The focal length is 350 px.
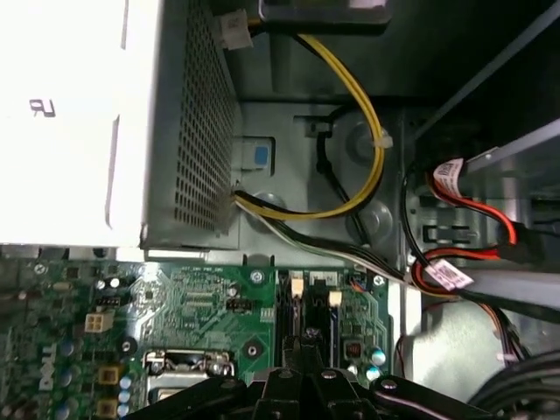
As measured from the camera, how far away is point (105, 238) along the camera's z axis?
0.231ft

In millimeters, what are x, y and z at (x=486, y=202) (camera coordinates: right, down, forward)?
(133, -8, 220)

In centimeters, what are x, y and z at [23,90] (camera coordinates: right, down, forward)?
(-5.5, -2.7, 7.4)

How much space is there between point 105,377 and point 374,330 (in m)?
0.158

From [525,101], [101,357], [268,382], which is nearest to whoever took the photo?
[268,382]

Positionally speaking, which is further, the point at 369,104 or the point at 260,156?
the point at 260,156

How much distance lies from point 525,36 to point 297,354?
14.0cm

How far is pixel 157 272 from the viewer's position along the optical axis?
21.0cm

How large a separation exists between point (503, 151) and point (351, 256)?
0.097 metres

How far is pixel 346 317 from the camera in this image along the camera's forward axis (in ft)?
0.675

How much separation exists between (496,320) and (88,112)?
0.194 metres

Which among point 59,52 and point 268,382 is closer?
point 59,52

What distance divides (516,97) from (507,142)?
0.052 ft

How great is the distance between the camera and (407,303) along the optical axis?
211mm

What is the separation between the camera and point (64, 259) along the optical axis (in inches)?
8.36

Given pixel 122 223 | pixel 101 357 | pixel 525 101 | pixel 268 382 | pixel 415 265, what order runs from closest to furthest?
1. pixel 122 223
2. pixel 268 382
3. pixel 525 101
4. pixel 415 265
5. pixel 101 357

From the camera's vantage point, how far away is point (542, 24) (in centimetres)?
11.2

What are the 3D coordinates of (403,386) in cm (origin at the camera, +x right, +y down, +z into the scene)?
(3.8, 5.2, 10.3)

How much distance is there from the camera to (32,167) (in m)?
0.072

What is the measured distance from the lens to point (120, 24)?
75 mm

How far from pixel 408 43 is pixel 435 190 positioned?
6.9 cm

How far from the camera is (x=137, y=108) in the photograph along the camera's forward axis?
0.238 feet
